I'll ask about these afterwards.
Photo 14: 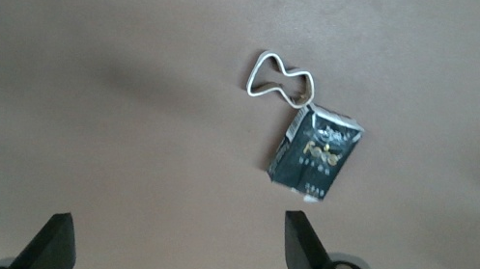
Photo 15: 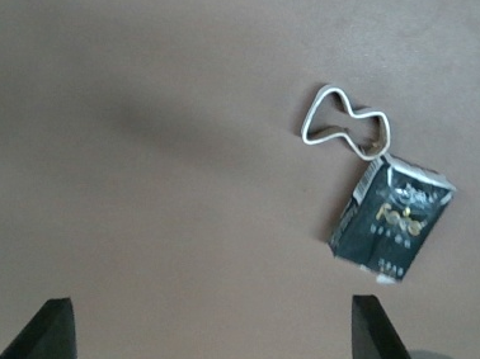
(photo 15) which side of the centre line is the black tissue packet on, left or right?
right
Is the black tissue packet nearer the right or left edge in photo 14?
right
